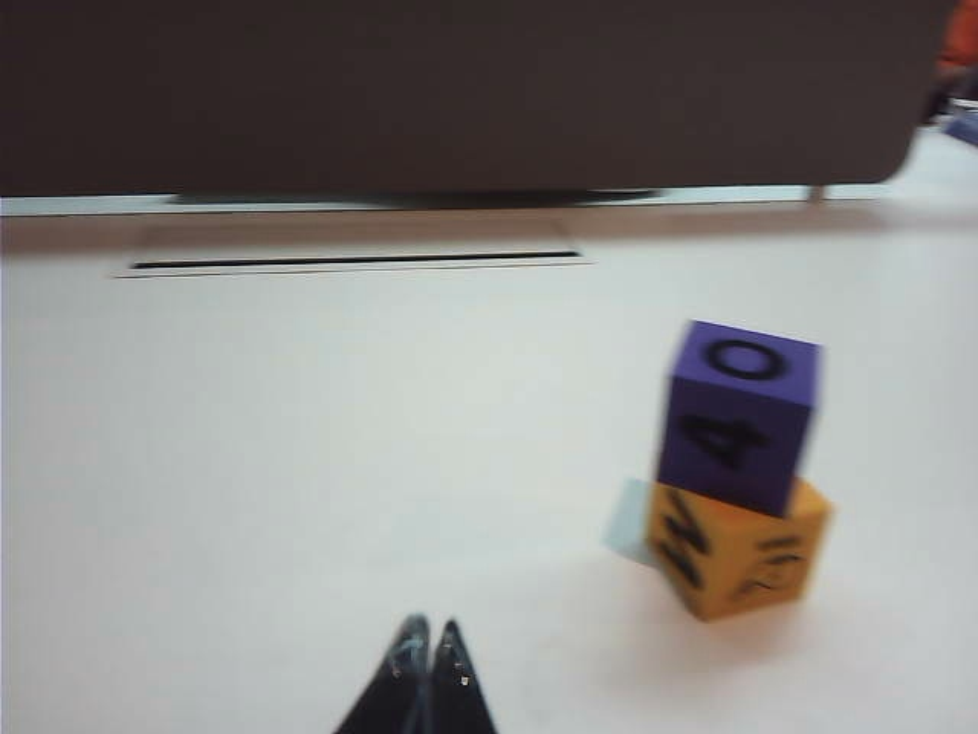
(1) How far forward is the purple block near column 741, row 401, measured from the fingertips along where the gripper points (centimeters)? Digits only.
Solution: 14.9
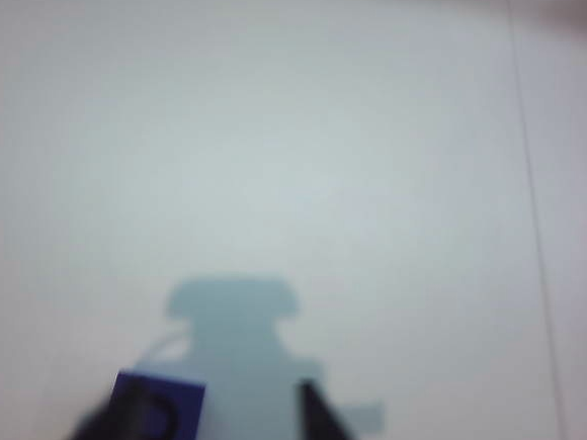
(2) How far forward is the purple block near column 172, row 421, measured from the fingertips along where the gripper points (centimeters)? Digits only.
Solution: 10.1
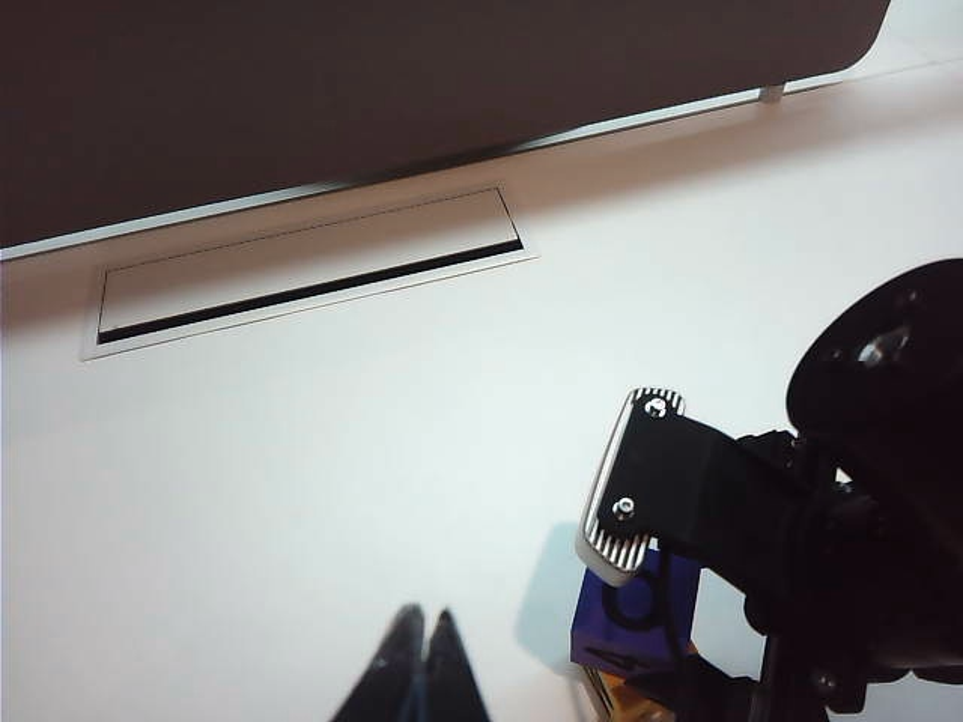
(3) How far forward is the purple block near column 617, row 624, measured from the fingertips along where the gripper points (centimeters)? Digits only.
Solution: 15.2
